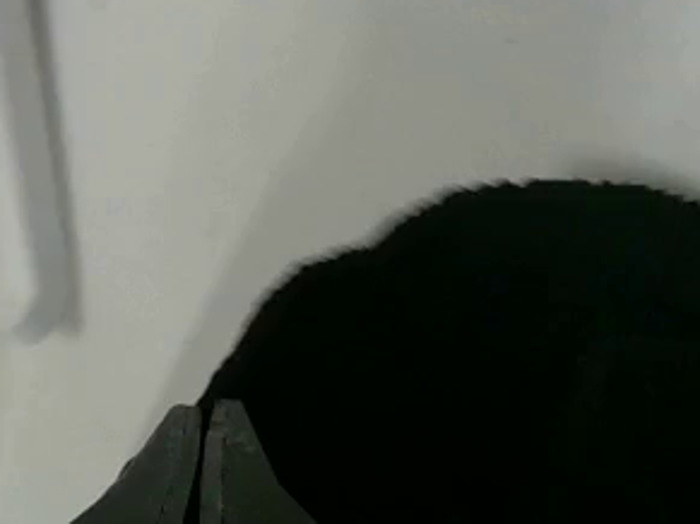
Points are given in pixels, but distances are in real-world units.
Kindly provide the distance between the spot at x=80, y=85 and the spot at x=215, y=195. 7.5 cm
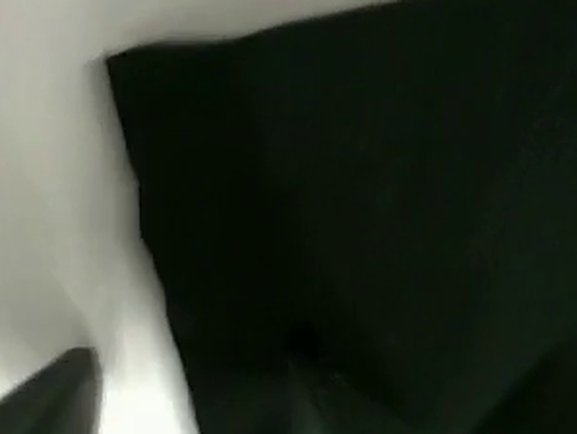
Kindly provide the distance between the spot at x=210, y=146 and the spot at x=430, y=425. 8.2 cm
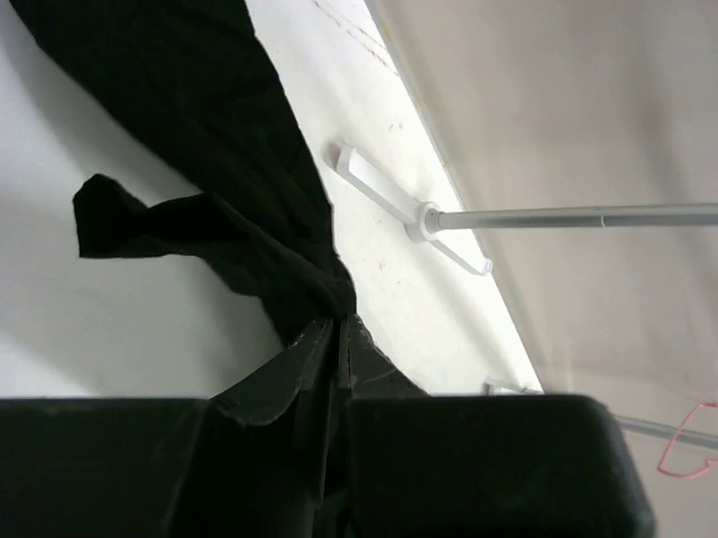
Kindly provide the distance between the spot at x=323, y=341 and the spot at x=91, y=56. 35.5 cm
